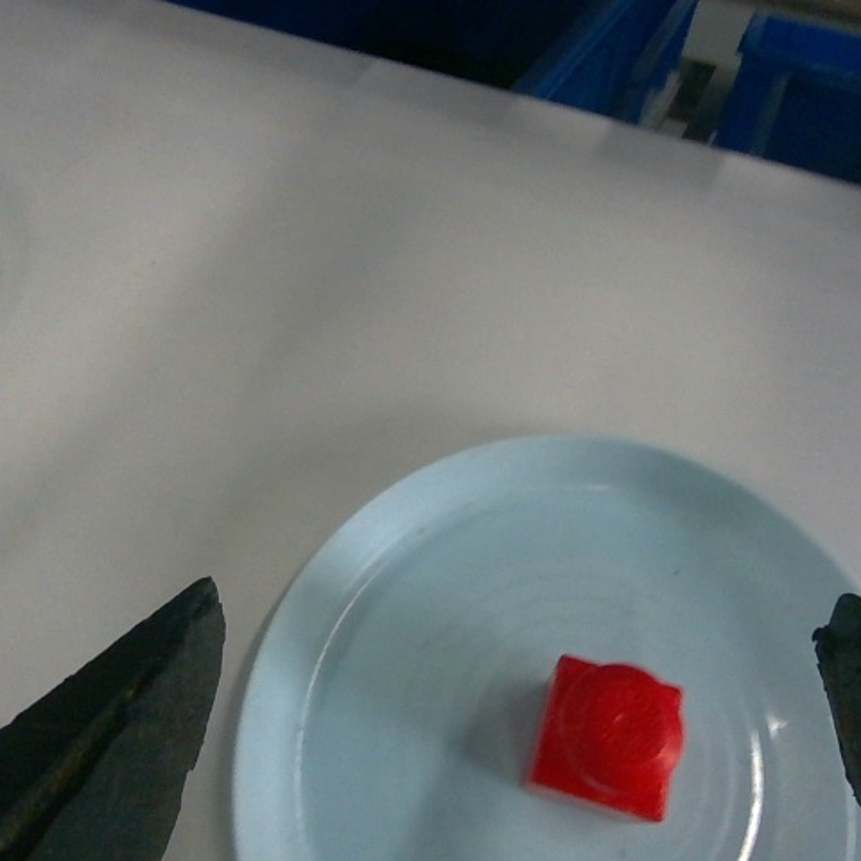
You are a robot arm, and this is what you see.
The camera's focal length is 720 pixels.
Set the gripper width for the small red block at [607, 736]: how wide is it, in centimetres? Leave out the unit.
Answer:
3.1
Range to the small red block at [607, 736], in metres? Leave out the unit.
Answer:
0.153
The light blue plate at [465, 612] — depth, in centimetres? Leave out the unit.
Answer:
21.7
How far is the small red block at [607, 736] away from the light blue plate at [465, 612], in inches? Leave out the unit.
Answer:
2.8
